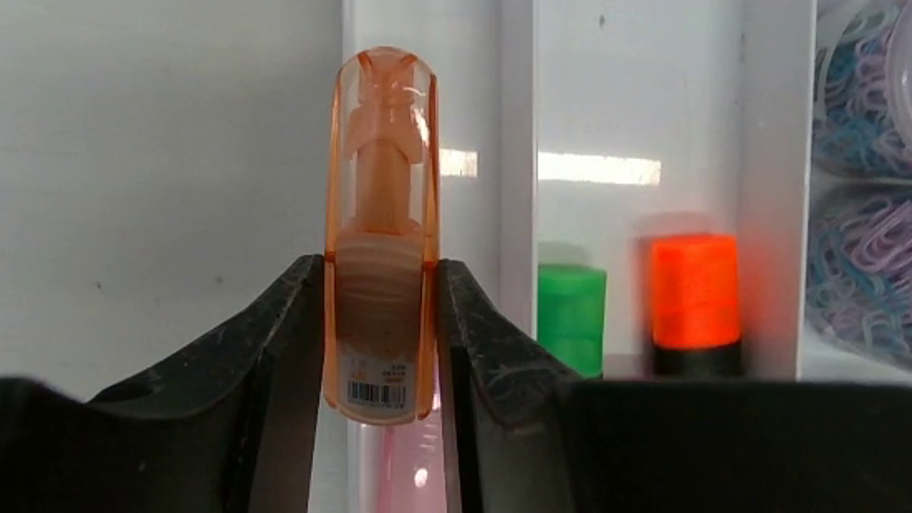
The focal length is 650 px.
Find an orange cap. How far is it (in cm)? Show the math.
Location: (692, 293)
Opposite edges: (694, 235), (694, 348)
Size in pixels = 348 - 235 = 113 px
True size ≈ 3.4 cm
Depth = focal length · true size / size in pixels = 650 · 3.4 / 113 = 19.6 cm
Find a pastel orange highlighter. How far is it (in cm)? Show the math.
Location: (383, 252)
Opposite edges: (379, 424), (384, 47)
Size in pixels = √((384 - 379)² + (424 - 47)²) = 377 px
True size ≈ 7.9 cm
Depth = focal length · true size / size in pixels = 650 · 7.9 / 377 = 13.6 cm
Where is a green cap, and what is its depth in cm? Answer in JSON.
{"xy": [571, 290], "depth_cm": 19.2}
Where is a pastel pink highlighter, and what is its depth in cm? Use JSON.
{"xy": [412, 505], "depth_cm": 20.3}
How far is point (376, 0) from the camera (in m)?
0.199
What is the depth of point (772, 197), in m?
0.195
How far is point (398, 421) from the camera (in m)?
0.139
